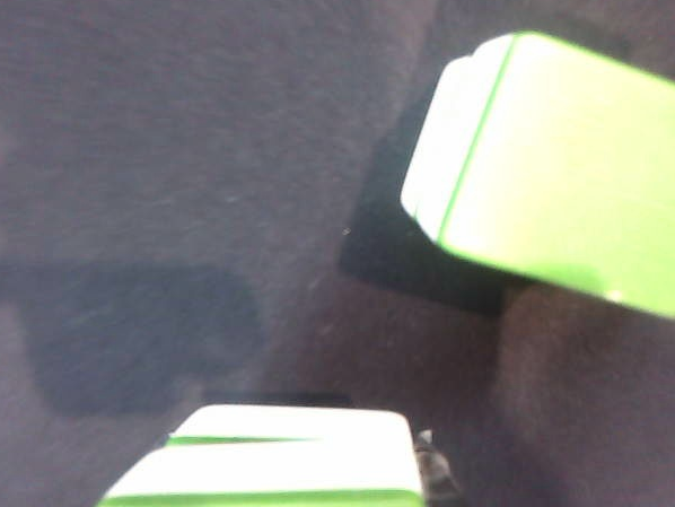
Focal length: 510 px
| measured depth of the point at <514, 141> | 75 millimeters |
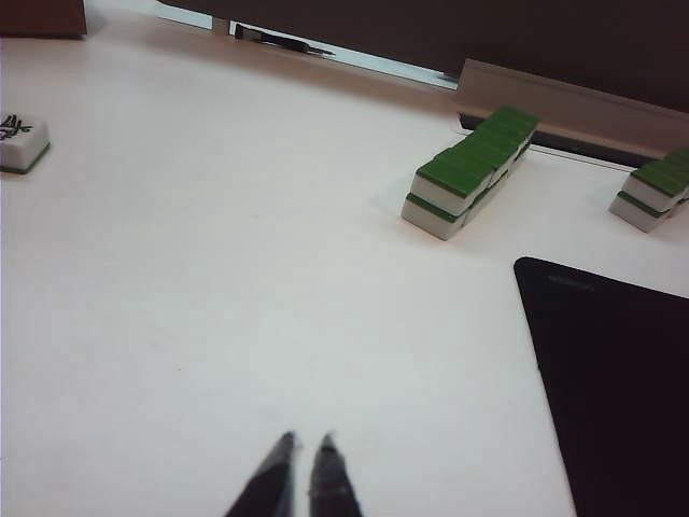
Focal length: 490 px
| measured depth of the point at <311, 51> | 676 millimeters |
